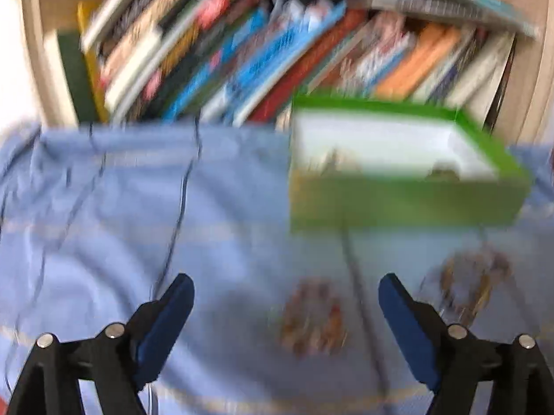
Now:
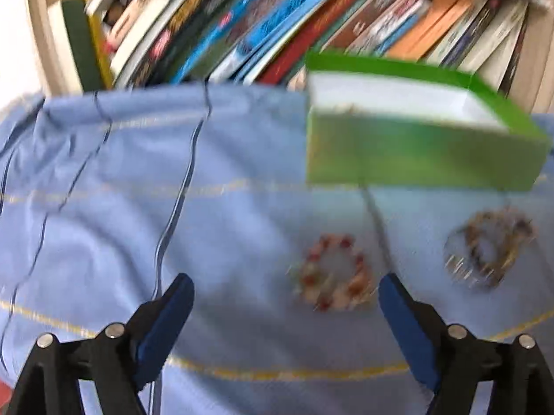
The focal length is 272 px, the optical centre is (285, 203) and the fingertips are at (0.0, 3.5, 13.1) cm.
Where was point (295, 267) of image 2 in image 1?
[275, 313]
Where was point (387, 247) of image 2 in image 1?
[362, 294]
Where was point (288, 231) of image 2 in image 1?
[271, 278]
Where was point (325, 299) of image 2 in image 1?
[301, 345]
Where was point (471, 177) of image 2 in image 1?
[451, 218]
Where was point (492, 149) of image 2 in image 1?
[473, 194]
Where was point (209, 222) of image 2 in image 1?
[199, 269]
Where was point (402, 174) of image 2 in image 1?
[383, 220]
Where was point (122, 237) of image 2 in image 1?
[119, 278]
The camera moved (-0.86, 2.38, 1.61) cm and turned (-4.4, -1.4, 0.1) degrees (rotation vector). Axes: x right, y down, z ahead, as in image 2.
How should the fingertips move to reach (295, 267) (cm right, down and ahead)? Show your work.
Same point in image 1: (275, 313)
Lens distortion: too large to triangulate
Depth by eye ≈ 18.2 cm
Right of the camera = (x − centre x) × depth / focal length = (295 − 285) × 18.2 / 272 = 0.7 cm
Down from the camera = (y − centre y) × depth / focal length = (267 − 203) × 18.2 / 272 = 4.3 cm
From the fingertips = (right, down, depth) − fingertips = (0.7, 4.3, 18.2) − (0.0, 3.5, 13.1) = (0.7, 0.8, 5.1) cm
Would closing now pinch that exact spot? no
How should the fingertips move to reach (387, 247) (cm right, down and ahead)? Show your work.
Same point in image 1: (362, 294)
Lens distortion: too large to triangulate
Depth by eye ≈ 19.2 cm
Right of the camera ≈ 7.7 cm
Down from the camera ≈ 3.3 cm
From the fingertips = (right, down, depth) − fingertips = (7.7, 3.3, 19.2) − (0.0, 3.5, 13.1) = (7.7, -0.2, 6.1) cm
Would closing now pinch that exact spot? no
